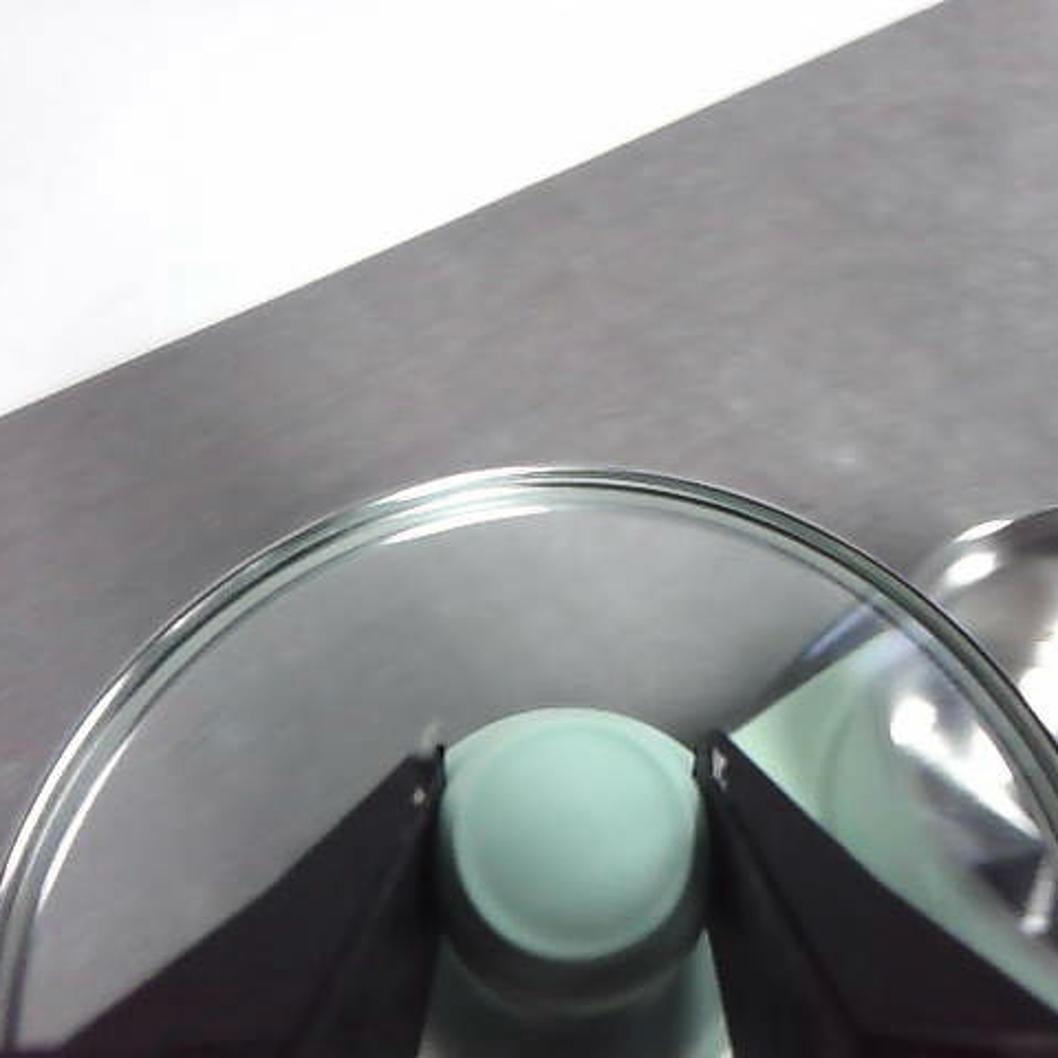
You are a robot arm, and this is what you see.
After mirroring the image top-to-bottom, which would appear higher, the mint-green knob or the lid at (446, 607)? The mint-green knob
If the gripper ignored the item closer to the image's top edge, which of the mint-green knob or the lid would it pick? The mint-green knob
A shout from the camera bounces off each object. Which of the lid or the mint-green knob sends its echo back slower? The lid
